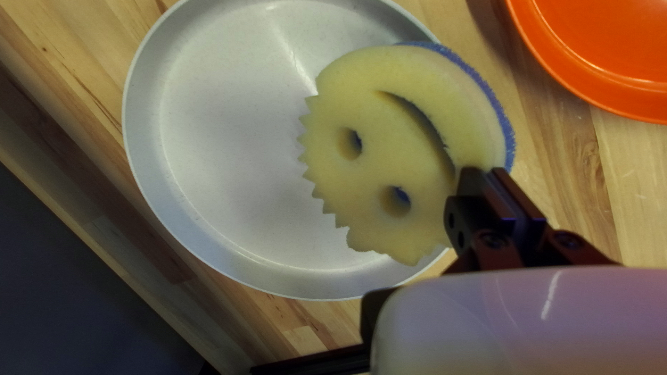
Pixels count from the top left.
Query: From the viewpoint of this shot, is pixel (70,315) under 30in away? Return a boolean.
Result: true
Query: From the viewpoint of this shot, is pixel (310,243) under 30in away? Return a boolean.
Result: true
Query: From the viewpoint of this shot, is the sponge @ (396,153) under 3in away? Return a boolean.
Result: false
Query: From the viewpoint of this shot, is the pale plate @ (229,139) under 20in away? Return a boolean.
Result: true
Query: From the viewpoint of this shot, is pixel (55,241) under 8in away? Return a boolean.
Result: false
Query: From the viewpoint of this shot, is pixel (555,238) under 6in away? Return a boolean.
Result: true
